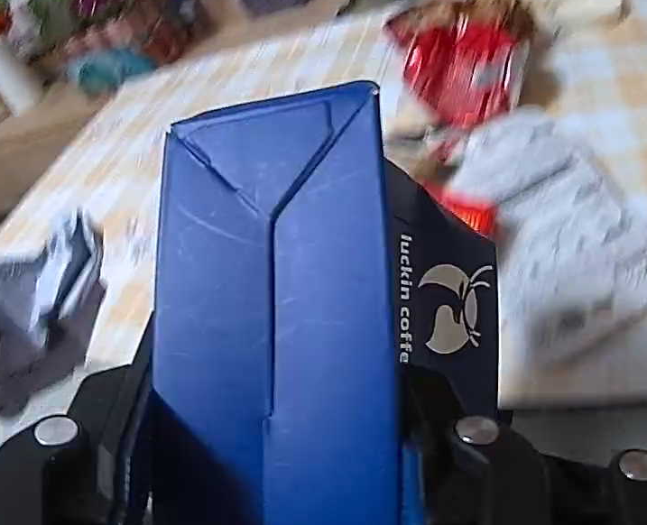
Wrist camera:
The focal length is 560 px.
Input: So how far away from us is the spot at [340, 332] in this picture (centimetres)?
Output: About 9.0 centimetres.
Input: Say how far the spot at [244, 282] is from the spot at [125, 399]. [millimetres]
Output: Straight line: 29 millimetres.
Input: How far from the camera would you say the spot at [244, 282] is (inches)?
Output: 3.7 inches or so.
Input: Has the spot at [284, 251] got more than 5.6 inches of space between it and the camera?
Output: nope
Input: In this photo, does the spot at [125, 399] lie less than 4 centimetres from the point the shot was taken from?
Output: nope
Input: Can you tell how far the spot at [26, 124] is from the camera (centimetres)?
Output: It's about 117.3 centimetres away.
